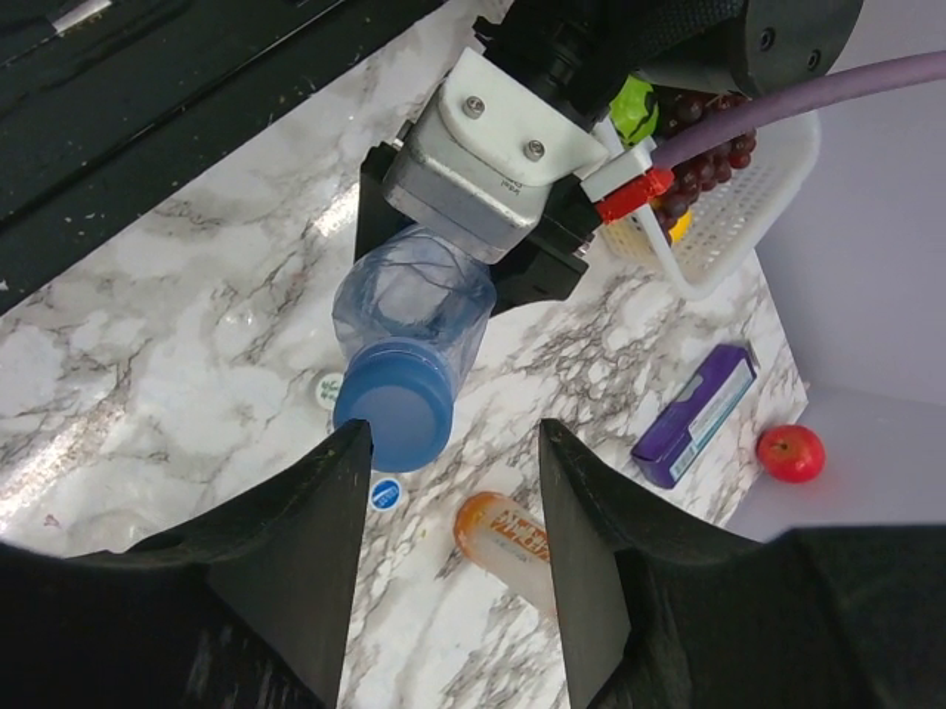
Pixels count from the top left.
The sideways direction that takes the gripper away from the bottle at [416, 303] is right.
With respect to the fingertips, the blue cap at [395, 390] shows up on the left side of the frame.
